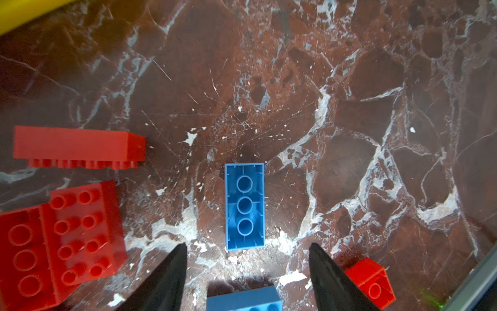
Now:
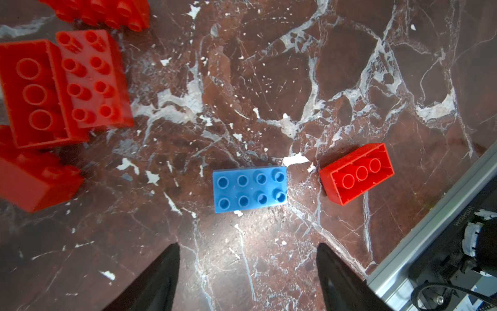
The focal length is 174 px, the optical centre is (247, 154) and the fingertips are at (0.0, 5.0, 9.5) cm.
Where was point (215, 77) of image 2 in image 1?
[210, 201]
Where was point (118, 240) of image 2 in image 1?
out of view
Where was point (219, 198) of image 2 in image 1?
out of view
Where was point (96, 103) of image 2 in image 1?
[86, 262]
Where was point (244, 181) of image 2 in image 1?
out of view
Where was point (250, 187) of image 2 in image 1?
out of view
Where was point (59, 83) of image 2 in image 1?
[50, 248]
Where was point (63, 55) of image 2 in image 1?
[55, 218]
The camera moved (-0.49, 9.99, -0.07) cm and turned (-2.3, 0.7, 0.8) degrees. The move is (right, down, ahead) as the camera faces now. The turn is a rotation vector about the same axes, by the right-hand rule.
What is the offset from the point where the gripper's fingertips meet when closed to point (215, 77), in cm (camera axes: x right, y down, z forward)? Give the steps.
Match in image 1: (210, 201)
Lens distortion: small
Corrected for the turn = (210, 201) rotated by (2.3, -0.7, -0.8) degrees = (209, 194)
Disparity in y = 194 - 77 = 117 px
Pixels from centre = 194 - 154 = 40 px
Depth = (focal length * move down - pixels from centre * move ahead) / disparity = (174 * 9.99 - 40 * (-0.07)) / 117 = (1738.26 - (-2.8)) / 117 = 1741.06 / 117 = 14.9 cm
Right of the camera: about -2.7 cm
Down from the camera: about -6.2 cm
From the fingertips = (right, down, depth) - fingertips = (-2.7, -6.2, 14.9) - (0.0, 5.0, 9.5) = (-2.7, -11.2, 5.4) cm
Between the fingers? no
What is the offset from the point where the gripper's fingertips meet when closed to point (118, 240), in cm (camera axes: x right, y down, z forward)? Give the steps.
Match in image 1: out of view, so can't triangulate
Depth: about 14.7 cm
Right of the camera: about -10.9 cm
Down from the camera: about 6.8 cm
From the fingertips = (right, down, depth) - fingertips = (-10.9, 6.8, 14.7) - (0.0, 5.0, 9.5) = (-10.9, 1.8, 5.2) cm
Between the fingers? no
